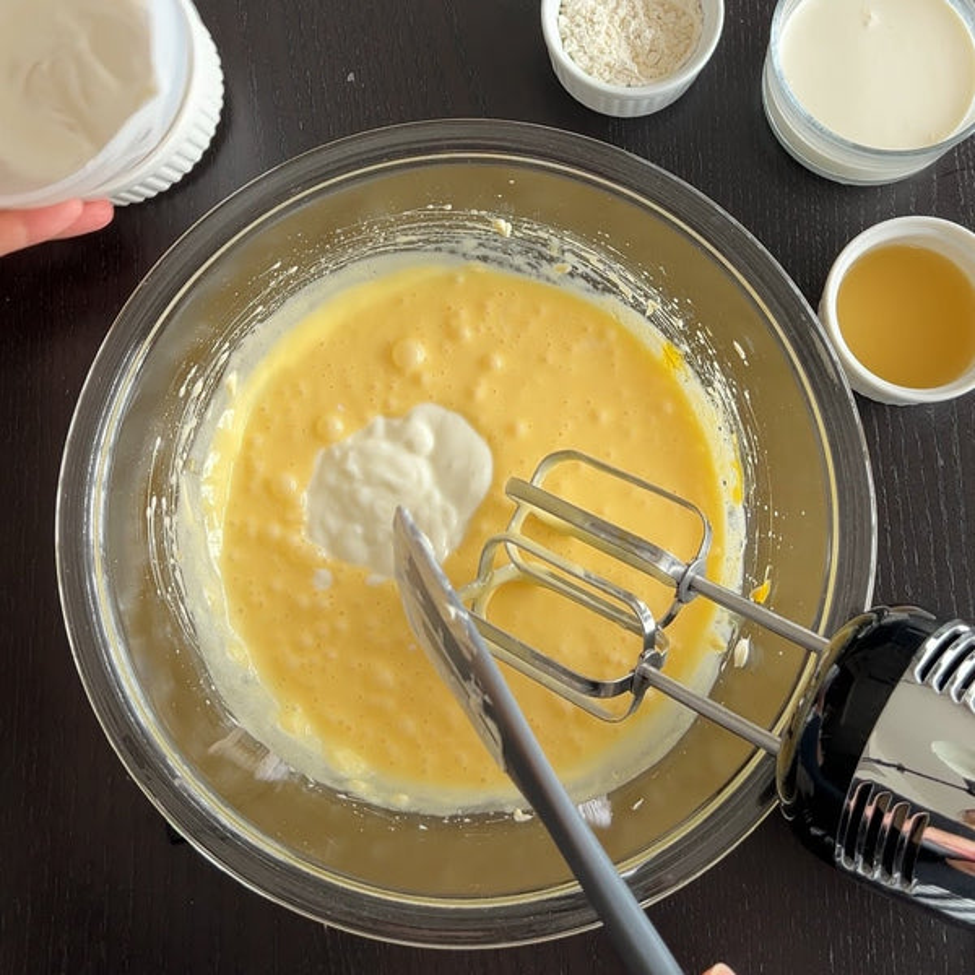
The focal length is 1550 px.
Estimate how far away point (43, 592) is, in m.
0.526
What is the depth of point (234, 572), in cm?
53.7
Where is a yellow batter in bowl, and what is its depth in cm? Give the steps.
Pixel: (520, 416)
Opposite edges: (320, 777), (564, 290)
Size in the image = sqrt((564 - 320)**2 + (777 - 290)**2) = 545 px
Real size ~ 18.8 cm
Depth = focal length * real size / size in the image = 1550 * 18.8 / 545 = 53.5 cm
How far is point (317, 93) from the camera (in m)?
0.542
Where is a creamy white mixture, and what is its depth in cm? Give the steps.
Pixel: (395, 478)
Opposite edges: (307, 532), (485, 442)
Size in the image = sqrt((485 - 307)**2 + (532 - 442)**2) = 199 px
Real size ~ 6.8 cm
Depth = focal length * real size / size in the image = 1550 * 6.8 / 199 = 53.0 cm
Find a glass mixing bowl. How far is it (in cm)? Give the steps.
Pixel: (421, 218)
Opposite edges: (220, 862), (675, 179)
Size in the image = sqrt((675 - 220)**2 + (862 - 179)**2) = 821 px
Real size ~ 26.6 cm
Depth = focal length * real size / size in the image = 1550 * 26.6 / 821 = 50.2 cm
